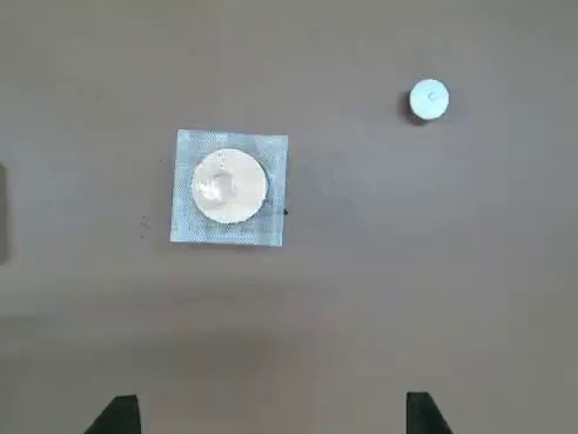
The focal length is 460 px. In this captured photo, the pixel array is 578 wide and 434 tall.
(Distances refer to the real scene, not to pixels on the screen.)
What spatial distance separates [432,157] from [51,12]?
57.0 centimetres

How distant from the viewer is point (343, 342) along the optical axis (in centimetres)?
64.3

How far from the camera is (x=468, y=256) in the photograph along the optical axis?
639mm

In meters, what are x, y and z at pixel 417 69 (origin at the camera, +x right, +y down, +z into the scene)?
(0.181, -0.206, 0.640)

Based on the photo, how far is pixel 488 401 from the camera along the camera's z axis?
63.7 cm

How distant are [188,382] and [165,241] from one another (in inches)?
8.09

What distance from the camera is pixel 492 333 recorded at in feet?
2.092

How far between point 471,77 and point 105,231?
56.1cm

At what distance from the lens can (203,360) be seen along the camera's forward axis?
64.7cm

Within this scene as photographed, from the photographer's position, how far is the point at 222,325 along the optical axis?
64.7 centimetres

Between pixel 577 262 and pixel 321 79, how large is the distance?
0.450m

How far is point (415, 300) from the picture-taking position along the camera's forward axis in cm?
64.0

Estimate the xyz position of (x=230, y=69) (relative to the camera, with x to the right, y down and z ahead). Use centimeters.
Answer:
(-8.1, -20.5, 64.6)

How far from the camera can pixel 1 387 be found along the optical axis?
2.140 feet

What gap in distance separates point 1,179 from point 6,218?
55 mm

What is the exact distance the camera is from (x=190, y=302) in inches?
25.49

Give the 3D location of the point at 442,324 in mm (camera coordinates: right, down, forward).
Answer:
(220, 153, 639)

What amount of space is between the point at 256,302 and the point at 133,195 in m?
0.231
